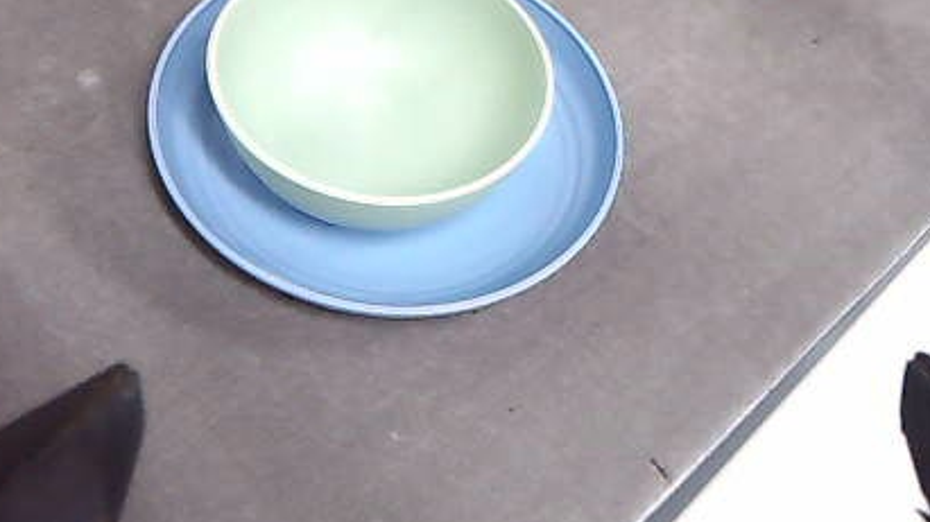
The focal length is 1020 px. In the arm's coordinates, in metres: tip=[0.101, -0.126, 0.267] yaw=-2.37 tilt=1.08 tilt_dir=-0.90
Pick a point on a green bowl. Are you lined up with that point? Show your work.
Green bowl: pixel (381, 82)
Going straight down, the gripper lands: below the image
Error right in the image: about -0.028 m
Error up in the image: about 0.267 m
Image right, in the arm's axes = (cos(yaw), sin(yaw)) = (cos(-2.37), sin(-2.37)) = (-0.717, -0.697)
Image up, in the arm's axes = (-sin(yaw), cos(yaw)) = (0.697, -0.717)
Move = error right * image right + error up * image up = -0.028 * (-0.717, -0.697) + 0.267 * (0.697, -0.717) = (0.206, -0.172) m
Target = tip + move = (0.101, -0.126) + (0.206, -0.172) = (0.307, -0.298) m
Distance to move = sqrt(0.206^2 + (-0.172)^2) = 0.268 m
Lined up (within 0.02 m)? 0.268 >= 0.02, so no
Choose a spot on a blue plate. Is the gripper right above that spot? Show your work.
Blue plate: pixel (492, 251)
Going straight down, the gripper lands: below the image
Error right in the image: about 0.026 m
Error up in the image: about 0.186 m
Image right, in the arm's axes = (cos(yaw), sin(yaw)) = (cos(-2.37), sin(-2.37)) = (-0.717, -0.697)
Image up, in the arm's axes = (-sin(yaw), cos(yaw)) = (0.697, -0.717)
Move = error right * image right + error up * image up = 0.026 * (-0.717, -0.697) + 0.186 * (0.697, -0.717) = (0.111, -0.151) m
Target = tip + move = (0.101, -0.126) + (0.111, -0.151) = (0.212, -0.277) m
Distance to move = sqrt(0.111^2 + (-0.151)^2) = 0.187 m
Lined up (within 0.02 m)? 0.187 >= 0.02, so no
